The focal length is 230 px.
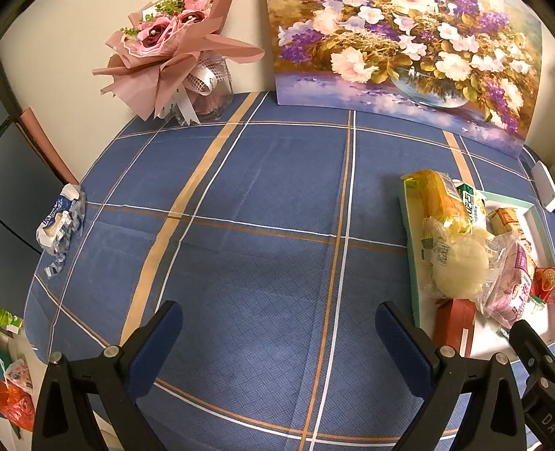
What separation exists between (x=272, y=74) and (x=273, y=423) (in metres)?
0.625

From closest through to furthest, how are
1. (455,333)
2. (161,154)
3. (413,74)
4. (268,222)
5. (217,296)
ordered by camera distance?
(455,333), (217,296), (268,222), (413,74), (161,154)

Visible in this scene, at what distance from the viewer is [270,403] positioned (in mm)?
168

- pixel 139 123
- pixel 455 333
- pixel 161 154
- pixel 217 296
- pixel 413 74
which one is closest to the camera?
pixel 455 333

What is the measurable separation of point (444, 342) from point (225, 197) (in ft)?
1.038

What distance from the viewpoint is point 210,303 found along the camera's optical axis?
231 millimetres

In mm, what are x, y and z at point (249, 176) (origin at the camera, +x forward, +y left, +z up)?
(329, 41, 72)

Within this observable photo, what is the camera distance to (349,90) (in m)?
0.374

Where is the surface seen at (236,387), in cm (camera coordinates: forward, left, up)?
(17.9, 4.0, -15.6)

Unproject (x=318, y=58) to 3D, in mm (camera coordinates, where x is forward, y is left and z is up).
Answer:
(344, -77, 317)

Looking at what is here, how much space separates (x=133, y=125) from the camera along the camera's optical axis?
0.539m

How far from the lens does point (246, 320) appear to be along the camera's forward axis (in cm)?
21.7

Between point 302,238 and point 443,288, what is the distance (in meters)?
0.163

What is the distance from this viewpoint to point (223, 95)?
0.442 metres

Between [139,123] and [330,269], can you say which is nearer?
[330,269]

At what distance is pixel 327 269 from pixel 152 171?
0.357 metres

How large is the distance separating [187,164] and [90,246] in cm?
23.4

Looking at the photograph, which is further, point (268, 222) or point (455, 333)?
point (268, 222)

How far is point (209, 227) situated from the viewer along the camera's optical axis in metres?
0.287

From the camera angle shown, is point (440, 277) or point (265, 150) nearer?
point (440, 277)

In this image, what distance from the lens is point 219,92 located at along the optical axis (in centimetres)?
42.2

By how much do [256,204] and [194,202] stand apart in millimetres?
95

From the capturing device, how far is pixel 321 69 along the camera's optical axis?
35.8 cm
